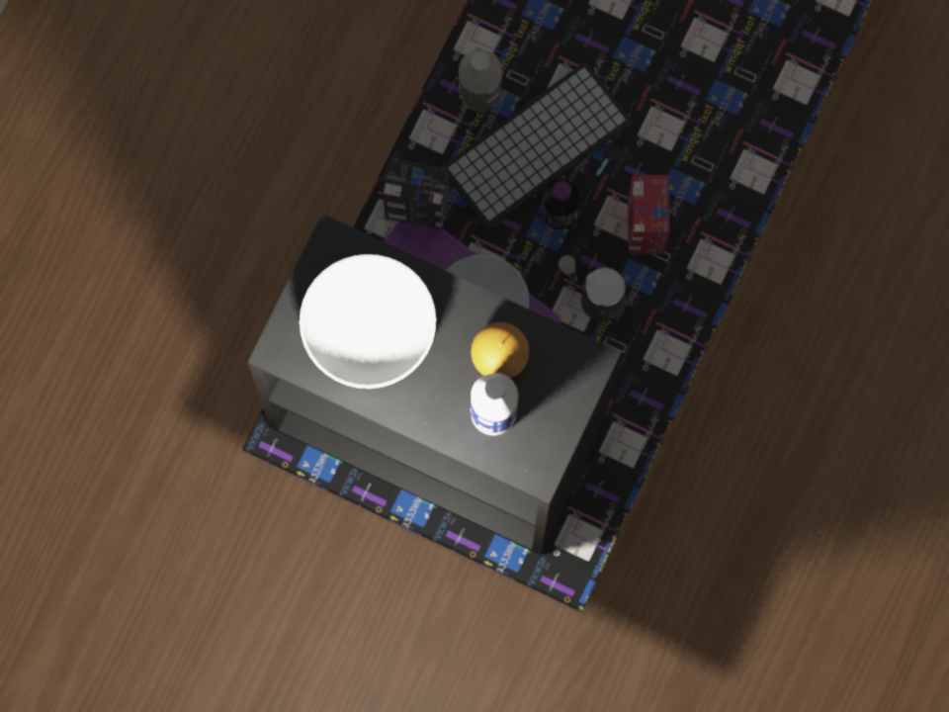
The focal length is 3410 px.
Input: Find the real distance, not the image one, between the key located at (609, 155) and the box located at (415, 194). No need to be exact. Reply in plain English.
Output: The distance separating the key located at (609, 155) and the box located at (415, 194) is roughly 0.4 m.
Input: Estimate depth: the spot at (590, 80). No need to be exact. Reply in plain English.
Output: The distance from the camera to the spot at (590, 80) is 5.6 m.
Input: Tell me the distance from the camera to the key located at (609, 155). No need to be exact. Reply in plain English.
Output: Measured from the camera, the key located at (609, 155) is 5.6 m away.
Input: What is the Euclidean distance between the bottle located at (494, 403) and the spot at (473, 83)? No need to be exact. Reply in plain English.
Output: The direct distance between the bottle located at (494, 403) and the spot at (473, 83) works out to 0.9 m.
